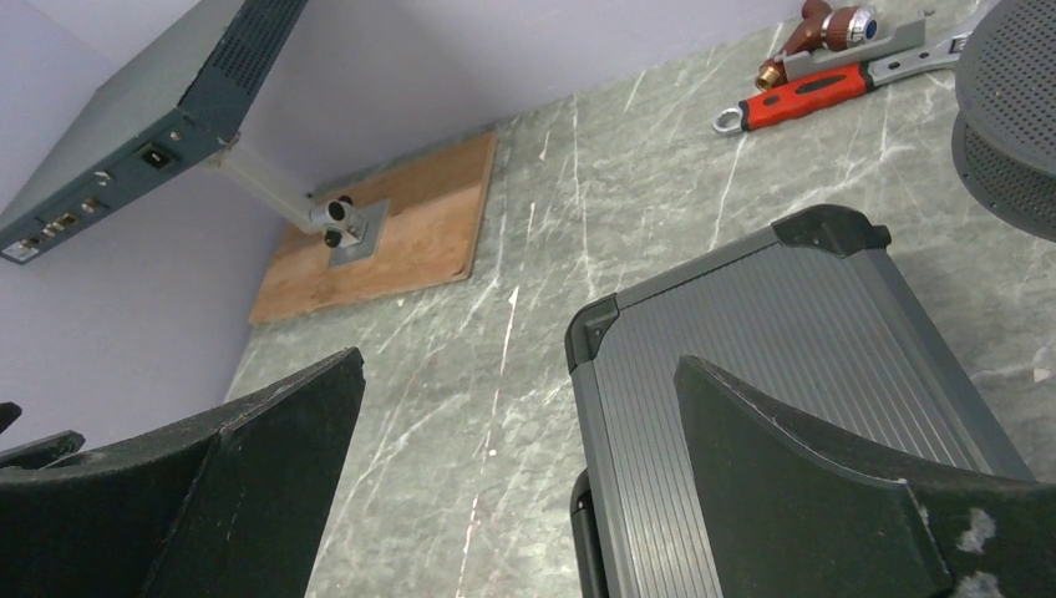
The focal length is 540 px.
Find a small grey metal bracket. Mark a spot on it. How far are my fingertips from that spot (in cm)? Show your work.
Where the fingertips would meet: pixel (517, 364), depth ~ 14.9 cm
Small grey metal bracket: pixel (358, 252), depth ~ 75.8 cm
Ahead = object depth - fingertip depth = 75.8 - 14.9 = 60.9 cm
Right of the fingertips ~ -24.7 cm
Down from the fingertips ~ -8.1 cm
Straight-line distance = sqrt(ahead**2 + right**2 + down**2) = sqrt(60.9**2 + (-24.7)**2 + (-8.1)**2) = 66.2 cm
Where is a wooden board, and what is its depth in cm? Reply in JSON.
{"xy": [433, 189], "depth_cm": 73.1}
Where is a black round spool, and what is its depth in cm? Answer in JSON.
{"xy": [1006, 65], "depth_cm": 34.3}
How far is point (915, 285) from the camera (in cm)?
37.5
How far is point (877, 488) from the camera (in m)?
0.061
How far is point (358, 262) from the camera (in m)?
0.750
